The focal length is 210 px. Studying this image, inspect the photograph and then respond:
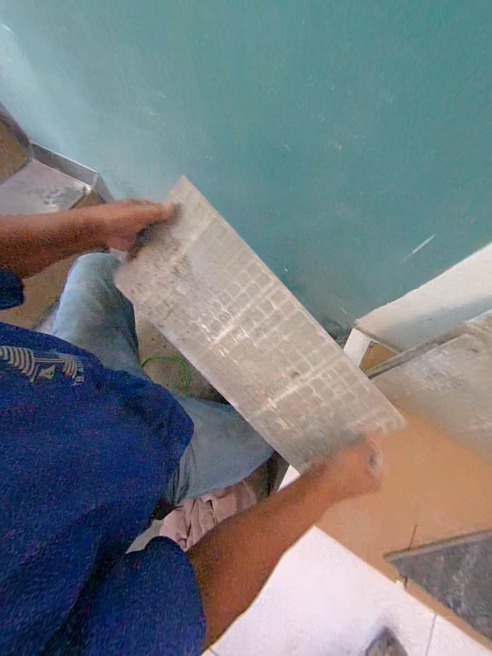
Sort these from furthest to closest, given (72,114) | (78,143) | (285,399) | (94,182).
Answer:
(94,182), (78,143), (72,114), (285,399)

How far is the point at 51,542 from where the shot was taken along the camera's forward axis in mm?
309

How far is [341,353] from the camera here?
33.0cm

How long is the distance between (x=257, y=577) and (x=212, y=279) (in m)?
0.42

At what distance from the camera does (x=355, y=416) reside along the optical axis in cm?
34.8

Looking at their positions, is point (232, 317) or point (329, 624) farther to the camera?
point (329, 624)

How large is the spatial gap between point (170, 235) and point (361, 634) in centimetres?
89.4

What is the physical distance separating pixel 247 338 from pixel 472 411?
53.4 cm

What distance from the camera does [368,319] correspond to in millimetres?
622

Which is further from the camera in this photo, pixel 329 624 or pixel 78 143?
pixel 78 143

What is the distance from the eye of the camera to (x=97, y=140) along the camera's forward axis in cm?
56.1

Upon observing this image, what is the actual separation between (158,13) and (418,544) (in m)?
0.99

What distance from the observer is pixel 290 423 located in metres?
0.38

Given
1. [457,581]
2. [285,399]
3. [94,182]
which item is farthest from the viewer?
[94,182]

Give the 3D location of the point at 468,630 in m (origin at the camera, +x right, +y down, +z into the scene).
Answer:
(0.457, 0.620, 0.433)

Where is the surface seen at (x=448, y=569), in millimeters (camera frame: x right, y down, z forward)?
(445, 530, 464)

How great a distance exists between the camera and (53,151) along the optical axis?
2.212 ft

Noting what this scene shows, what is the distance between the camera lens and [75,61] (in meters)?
0.40

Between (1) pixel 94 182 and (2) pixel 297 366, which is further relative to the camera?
(1) pixel 94 182

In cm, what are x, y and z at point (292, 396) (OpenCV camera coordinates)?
(8.1, 11.9, 36.9)

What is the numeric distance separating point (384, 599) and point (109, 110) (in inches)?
49.11

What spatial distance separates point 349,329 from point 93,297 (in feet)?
2.27

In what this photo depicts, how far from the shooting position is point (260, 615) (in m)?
0.50
